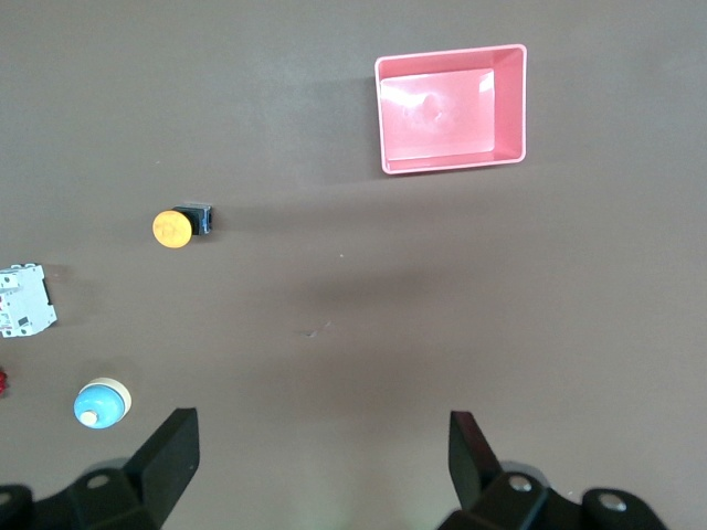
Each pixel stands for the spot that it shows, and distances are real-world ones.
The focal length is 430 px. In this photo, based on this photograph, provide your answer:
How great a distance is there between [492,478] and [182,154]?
48.0 centimetres

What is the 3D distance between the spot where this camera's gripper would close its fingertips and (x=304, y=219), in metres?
0.37

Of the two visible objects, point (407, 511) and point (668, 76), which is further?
point (407, 511)

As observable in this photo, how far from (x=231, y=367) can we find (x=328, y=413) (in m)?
0.15

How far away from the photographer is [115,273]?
1.718 feet

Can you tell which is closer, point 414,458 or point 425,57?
point 425,57

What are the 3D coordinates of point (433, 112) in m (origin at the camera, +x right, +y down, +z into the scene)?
(0.087, -0.175, 0.481)

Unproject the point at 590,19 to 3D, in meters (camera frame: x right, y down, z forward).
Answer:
(0.254, -0.269, 0.460)

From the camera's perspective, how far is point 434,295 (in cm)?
54.1

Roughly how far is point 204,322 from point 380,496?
36.0 centimetres

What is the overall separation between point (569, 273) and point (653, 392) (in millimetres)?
225

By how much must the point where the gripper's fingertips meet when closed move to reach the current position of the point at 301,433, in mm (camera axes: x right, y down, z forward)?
(-66, 172, 428)

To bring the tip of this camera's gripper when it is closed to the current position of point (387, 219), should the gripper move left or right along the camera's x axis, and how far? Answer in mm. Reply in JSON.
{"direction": "right", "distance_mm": 48}

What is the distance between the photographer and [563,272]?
0.54 meters

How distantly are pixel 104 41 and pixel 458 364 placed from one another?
564 mm

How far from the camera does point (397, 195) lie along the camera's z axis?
0.51 meters

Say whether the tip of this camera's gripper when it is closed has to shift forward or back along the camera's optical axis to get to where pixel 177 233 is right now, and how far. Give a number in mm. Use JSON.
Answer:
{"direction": "forward", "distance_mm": 270}

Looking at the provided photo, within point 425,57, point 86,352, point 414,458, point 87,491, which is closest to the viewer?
point 87,491

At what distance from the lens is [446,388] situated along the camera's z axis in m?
0.58

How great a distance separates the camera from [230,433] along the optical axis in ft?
1.93

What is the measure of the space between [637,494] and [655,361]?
22.1 cm

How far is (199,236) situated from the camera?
0.51 metres

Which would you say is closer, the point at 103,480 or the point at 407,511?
the point at 103,480

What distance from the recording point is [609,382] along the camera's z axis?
58.1 centimetres

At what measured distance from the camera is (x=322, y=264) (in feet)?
1.73

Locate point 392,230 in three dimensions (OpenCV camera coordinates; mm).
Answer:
(44, -44, 517)

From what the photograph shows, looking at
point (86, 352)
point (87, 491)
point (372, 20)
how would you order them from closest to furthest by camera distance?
point (87, 491) < point (372, 20) < point (86, 352)
